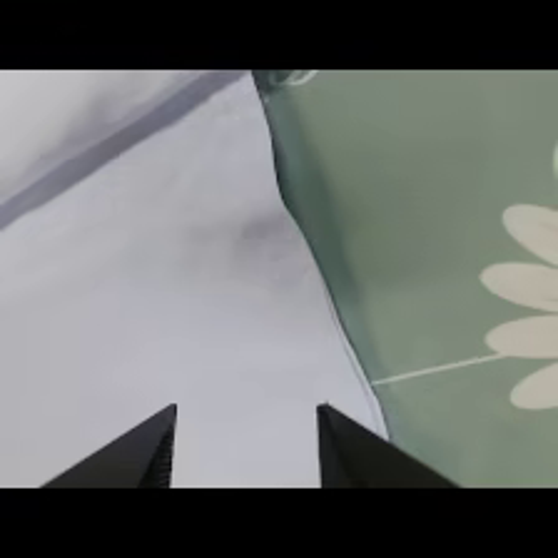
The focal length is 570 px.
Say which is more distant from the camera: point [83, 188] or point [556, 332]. point [83, 188]
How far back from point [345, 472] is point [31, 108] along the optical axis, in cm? 11.1 centimeters
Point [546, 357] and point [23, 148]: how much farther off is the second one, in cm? 9.0 centimeters
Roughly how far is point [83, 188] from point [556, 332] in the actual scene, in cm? 20.8 centimeters
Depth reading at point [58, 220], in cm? 28.6 centimeters
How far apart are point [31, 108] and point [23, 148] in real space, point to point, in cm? 2.0 centimeters
